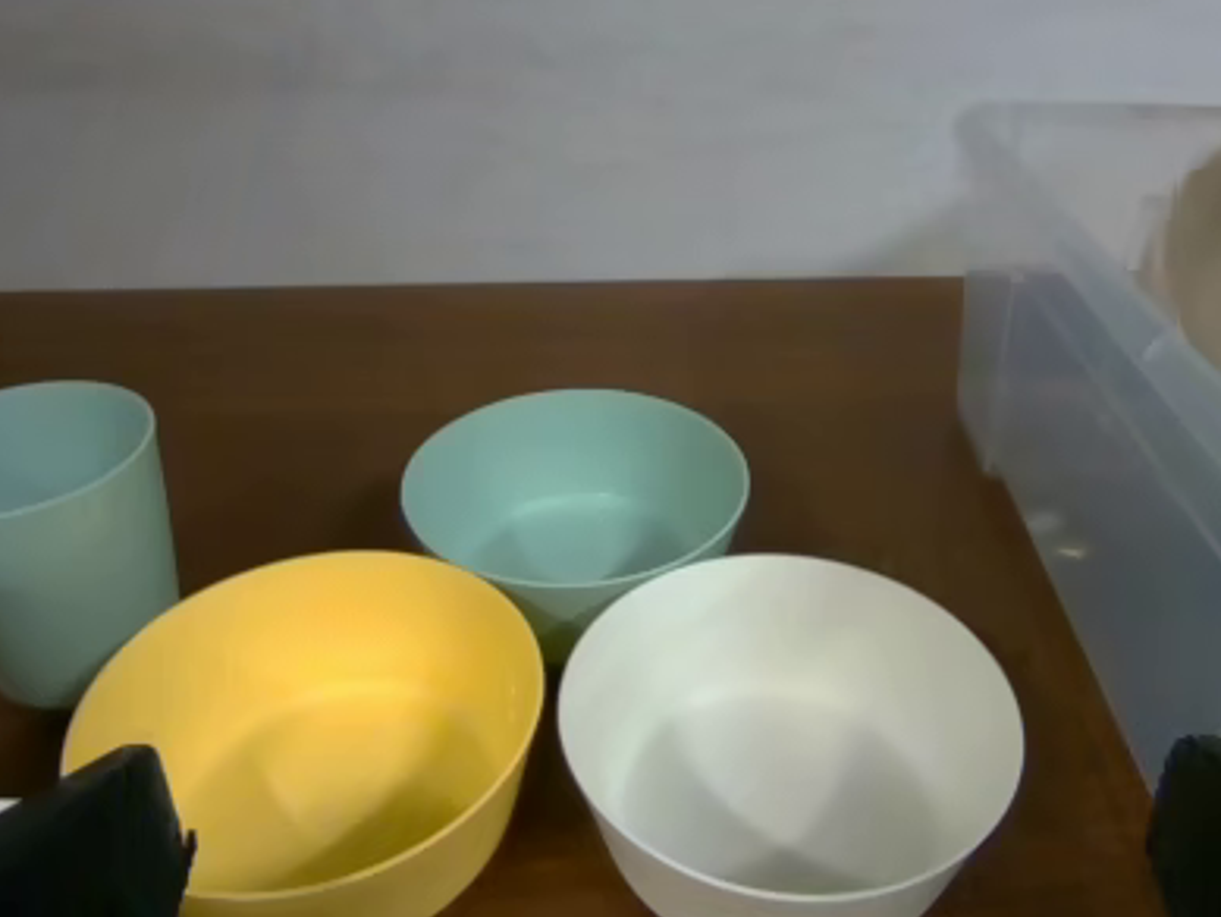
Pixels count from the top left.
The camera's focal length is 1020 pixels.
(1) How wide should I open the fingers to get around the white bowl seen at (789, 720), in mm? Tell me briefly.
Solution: Something like 116 mm.
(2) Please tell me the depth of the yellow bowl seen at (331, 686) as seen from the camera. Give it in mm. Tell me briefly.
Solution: Estimated at 322 mm.
